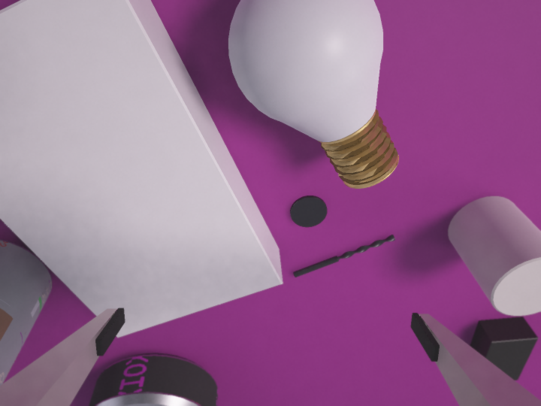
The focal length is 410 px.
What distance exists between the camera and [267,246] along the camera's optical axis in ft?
0.663

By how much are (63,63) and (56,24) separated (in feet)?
0.041

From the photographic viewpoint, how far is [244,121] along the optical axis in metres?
0.185

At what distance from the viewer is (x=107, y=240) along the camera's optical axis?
18.3cm

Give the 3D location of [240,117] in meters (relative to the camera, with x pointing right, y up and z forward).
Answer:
(-0.013, 0.038, 0.184)

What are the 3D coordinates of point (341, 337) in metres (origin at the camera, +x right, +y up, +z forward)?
(0.048, -0.091, 0.276)

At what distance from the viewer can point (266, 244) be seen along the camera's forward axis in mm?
200

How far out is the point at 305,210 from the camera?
0.212 metres

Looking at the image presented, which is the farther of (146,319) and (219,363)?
(219,363)

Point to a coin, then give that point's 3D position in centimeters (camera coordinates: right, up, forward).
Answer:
(308, 211), at (2.0, -0.4, 21.3)

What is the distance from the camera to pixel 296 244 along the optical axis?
0.747ft

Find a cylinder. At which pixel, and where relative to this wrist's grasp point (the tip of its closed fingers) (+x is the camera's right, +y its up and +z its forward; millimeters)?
[500, 253], offset (107, 19, 37)

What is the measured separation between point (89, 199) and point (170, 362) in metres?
0.143

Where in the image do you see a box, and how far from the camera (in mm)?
(122, 165), 162 mm

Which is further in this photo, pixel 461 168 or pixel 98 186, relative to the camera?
pixel 461 168

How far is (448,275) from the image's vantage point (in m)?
0.249

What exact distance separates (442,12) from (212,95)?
0.328ft

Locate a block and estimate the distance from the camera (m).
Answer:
(505, 343), 0.261 m

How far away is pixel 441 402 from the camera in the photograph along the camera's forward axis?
33.0cm

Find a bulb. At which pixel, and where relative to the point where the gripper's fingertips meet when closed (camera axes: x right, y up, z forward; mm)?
[318, 77], offset (15, 80, -29)

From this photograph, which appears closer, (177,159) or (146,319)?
(177,159)

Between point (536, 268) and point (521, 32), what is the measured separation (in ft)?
0.331
